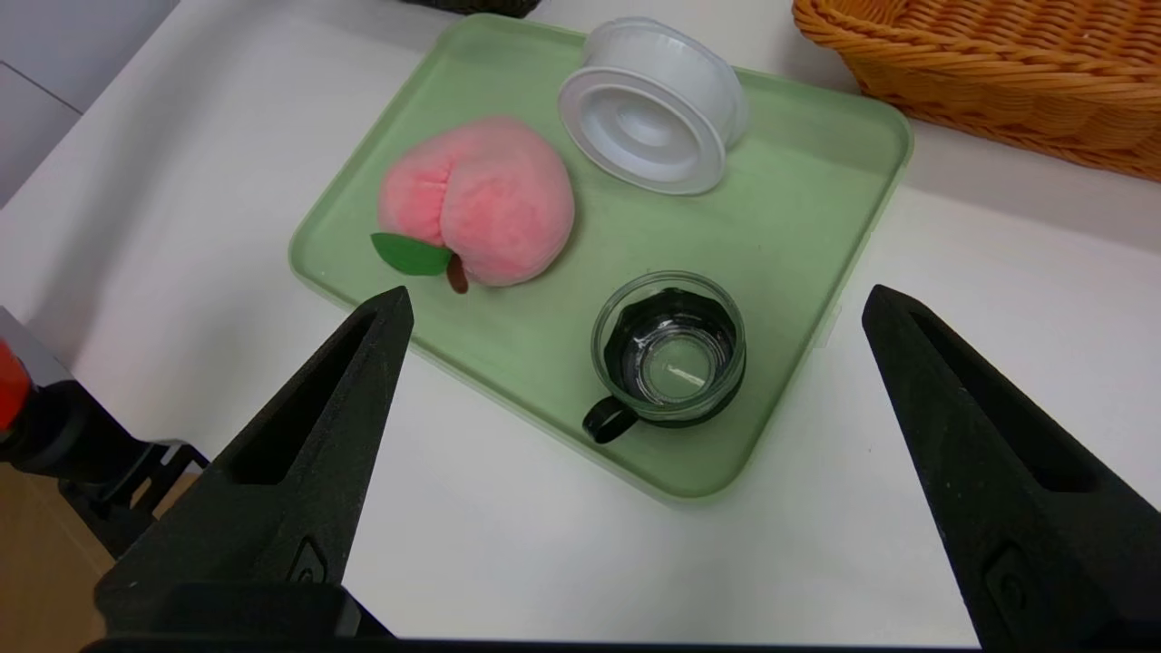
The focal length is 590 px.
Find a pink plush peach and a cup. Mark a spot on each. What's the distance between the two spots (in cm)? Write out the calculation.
Pink plush peach: pixel (473, 191), depth ≈ 32.0 cm
Cup: pixel (667, 329), depth ≈ 33.4 cm
Gap across the image ≈ 13.0 cm
Depth gap = 33.4 - 32.0 = 1.4 cm
Straight-line distance = √(gap across the image² + depth gap²) = √(13.0² + 1.4²) = 13.1 cm
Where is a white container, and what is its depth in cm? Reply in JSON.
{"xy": [650, 102], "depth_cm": 31.3}
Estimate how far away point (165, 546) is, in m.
0.065
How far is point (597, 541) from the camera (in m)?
0.317
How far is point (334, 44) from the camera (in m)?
0.563
